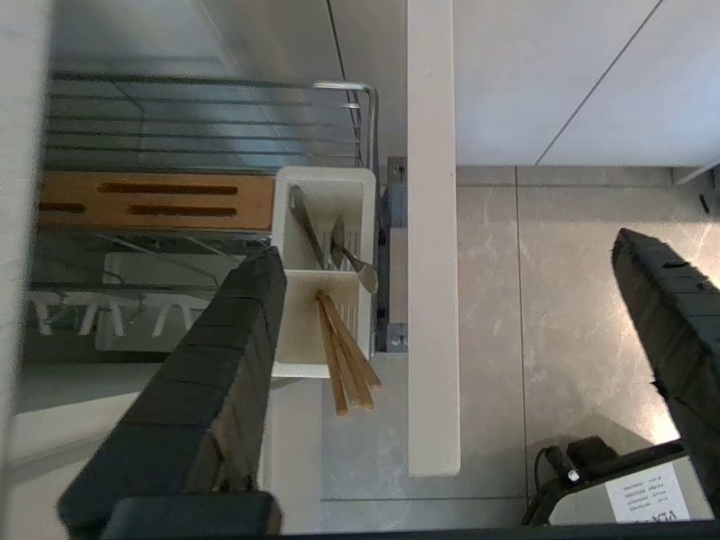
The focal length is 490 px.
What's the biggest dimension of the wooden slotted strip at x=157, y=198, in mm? Roughly 197 mm.
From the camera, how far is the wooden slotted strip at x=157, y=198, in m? Roughly 0.400 m.
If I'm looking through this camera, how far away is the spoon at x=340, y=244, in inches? Roughly 17.2 in.
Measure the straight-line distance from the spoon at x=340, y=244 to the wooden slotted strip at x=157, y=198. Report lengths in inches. Roughly 6.1 in.
